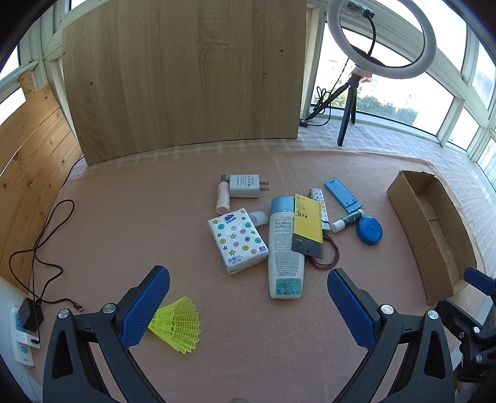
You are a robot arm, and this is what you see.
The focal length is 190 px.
Grasp planning: width of the white charger located at <243, 186>?
Answer:
Around 3.8 centimetres.
